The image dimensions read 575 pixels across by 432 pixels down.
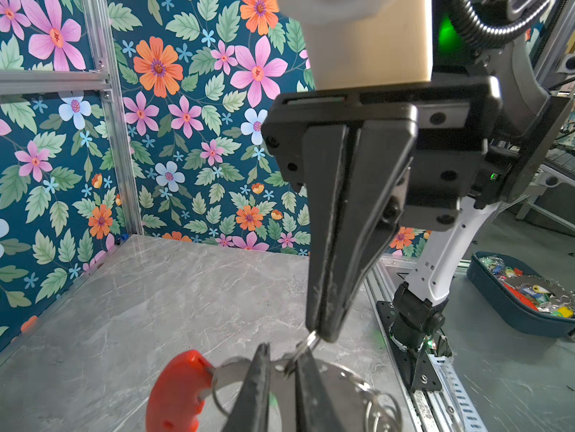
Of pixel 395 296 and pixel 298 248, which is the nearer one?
pixel 395 296

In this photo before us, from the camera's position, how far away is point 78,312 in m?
0.492

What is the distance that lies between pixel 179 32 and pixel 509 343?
1.048 m

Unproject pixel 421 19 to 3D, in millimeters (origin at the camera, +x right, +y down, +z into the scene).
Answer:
(49, -67, 90)

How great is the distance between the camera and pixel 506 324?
0.636 metres

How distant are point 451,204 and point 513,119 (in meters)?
0.226

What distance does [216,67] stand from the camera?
596 mm

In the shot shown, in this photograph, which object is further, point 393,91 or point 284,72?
point 284,72

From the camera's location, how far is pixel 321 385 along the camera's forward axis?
7.0 cm

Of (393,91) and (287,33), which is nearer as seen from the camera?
(393,91)

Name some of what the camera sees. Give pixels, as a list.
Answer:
- small silver ring (304,346)

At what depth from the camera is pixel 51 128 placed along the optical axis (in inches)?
19.06

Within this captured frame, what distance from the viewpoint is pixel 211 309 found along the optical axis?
1.791 ft

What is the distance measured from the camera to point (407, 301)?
1.542 feet

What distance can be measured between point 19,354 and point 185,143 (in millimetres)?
530

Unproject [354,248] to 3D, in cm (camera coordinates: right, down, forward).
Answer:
(2.5, 1.2, 9.3)

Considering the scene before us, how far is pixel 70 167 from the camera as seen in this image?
1.759 feet

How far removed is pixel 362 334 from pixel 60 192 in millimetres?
730
